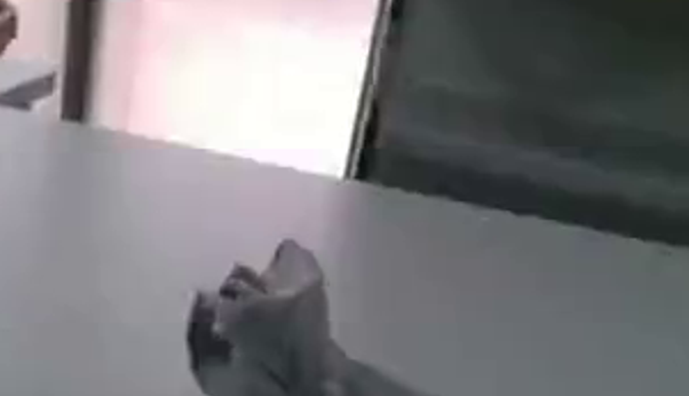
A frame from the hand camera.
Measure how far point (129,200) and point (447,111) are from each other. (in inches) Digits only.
36.5

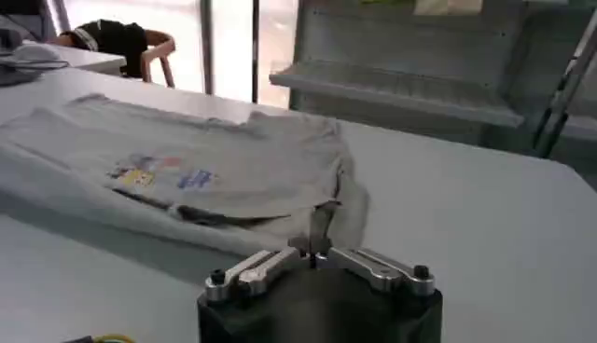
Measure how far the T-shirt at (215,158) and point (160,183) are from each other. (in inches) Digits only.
3.6

